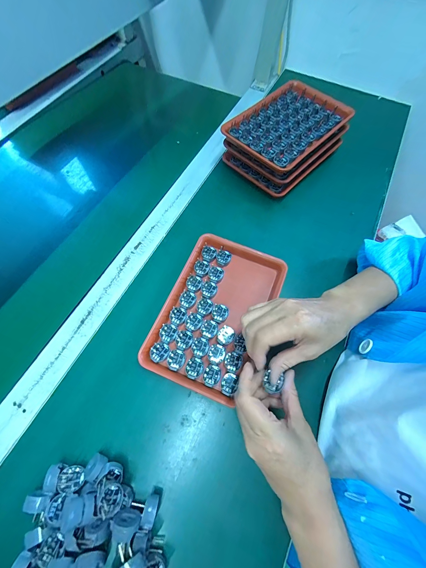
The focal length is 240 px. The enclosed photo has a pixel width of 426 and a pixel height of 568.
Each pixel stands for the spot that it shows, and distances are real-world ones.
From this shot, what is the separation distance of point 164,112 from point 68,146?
41.8 centimetres

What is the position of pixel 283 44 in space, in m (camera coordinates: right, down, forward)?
(0.176, -0.594, 0.592)

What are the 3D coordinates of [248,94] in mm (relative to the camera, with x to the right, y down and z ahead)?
(94, -497, 627)

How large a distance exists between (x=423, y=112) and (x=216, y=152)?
0.606 metres

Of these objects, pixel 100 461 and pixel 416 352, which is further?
pixel 100 461

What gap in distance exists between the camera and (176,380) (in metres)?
0.322

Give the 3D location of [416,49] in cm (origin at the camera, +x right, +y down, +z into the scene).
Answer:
(44.7, -51.7, 52.6)

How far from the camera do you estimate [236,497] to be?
29.3 cm

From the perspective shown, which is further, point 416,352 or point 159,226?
point 159,226

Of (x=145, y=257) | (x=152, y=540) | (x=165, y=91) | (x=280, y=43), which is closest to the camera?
(x=152, y=540)

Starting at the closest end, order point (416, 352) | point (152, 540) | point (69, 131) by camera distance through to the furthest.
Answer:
point (416, 352) < point (152, 540) < point (69, 131)

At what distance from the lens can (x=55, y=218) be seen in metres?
1.047

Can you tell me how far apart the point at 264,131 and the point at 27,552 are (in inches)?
26.27

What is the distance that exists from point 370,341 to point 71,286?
1055 mm

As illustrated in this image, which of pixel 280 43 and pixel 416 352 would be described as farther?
pixel 280 43

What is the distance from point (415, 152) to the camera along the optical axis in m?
0.779

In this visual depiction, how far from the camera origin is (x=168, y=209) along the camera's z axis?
460 millimetres

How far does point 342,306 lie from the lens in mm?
285

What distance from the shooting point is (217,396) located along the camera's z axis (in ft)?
1.042

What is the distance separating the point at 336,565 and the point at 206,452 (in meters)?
0.154

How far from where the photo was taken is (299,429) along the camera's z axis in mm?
247

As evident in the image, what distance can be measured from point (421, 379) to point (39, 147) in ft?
4.085

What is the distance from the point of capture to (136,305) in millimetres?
390
